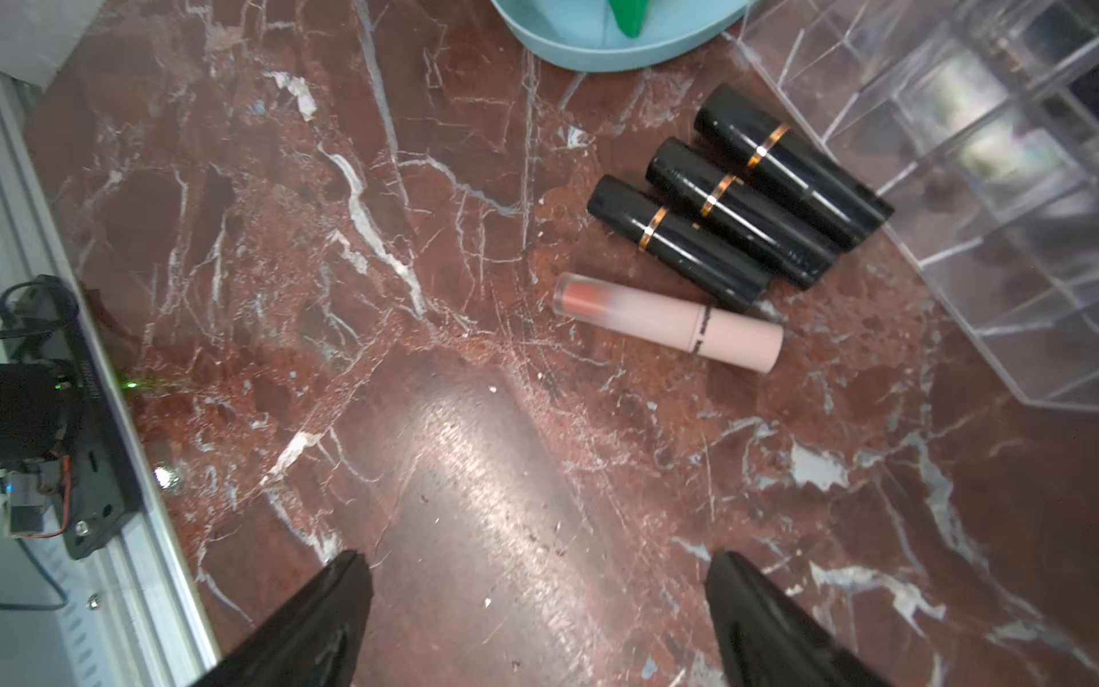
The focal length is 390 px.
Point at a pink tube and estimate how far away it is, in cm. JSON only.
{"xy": [684, 325], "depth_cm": 15.6}
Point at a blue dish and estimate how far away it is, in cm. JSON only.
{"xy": [570, 32], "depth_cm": 19.3}
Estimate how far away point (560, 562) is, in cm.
18.3
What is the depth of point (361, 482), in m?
0.218
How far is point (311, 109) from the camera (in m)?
0.243
